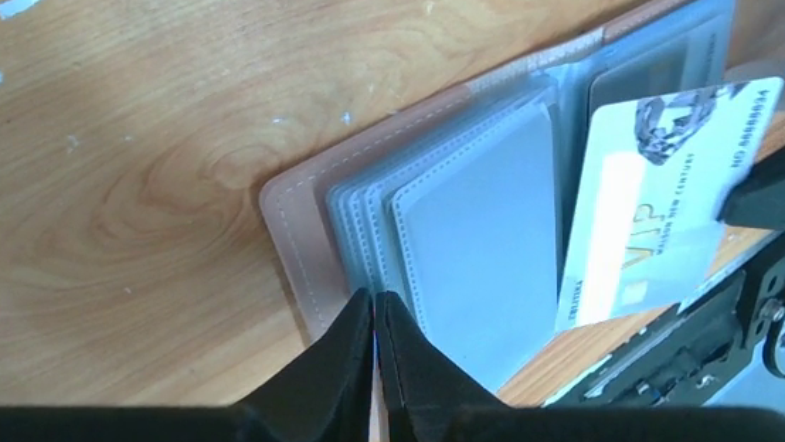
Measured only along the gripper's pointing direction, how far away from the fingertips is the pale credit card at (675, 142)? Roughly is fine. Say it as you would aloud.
four centimetres
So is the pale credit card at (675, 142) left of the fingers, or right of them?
right
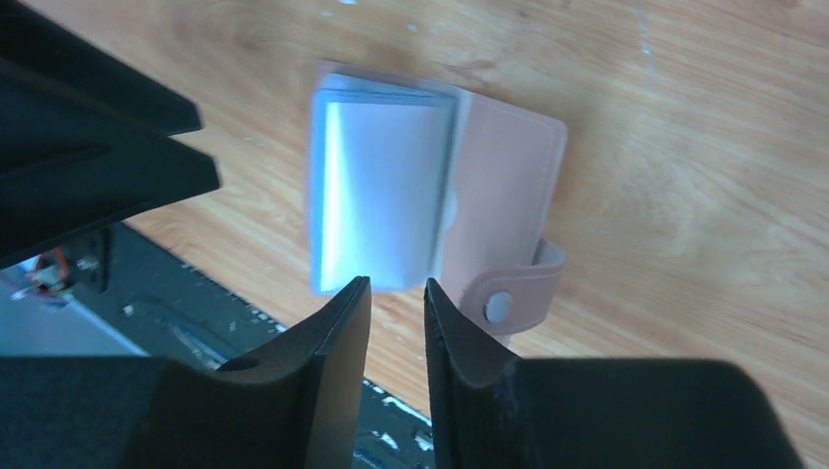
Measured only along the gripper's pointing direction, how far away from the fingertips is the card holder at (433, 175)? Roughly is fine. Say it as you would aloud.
seven centimetres
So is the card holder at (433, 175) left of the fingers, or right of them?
right
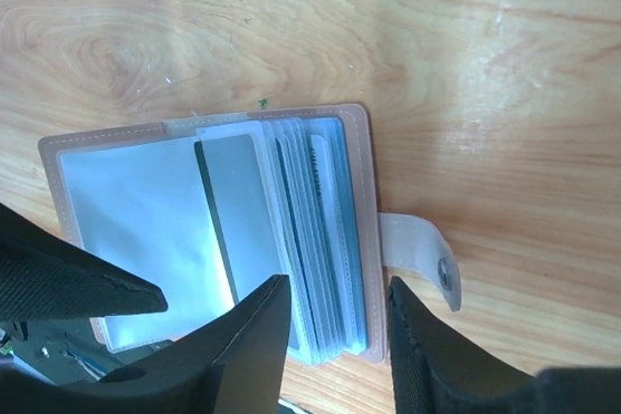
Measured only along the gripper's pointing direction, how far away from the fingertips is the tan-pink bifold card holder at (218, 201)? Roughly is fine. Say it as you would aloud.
six centimetres
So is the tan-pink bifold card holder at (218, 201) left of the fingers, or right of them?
left
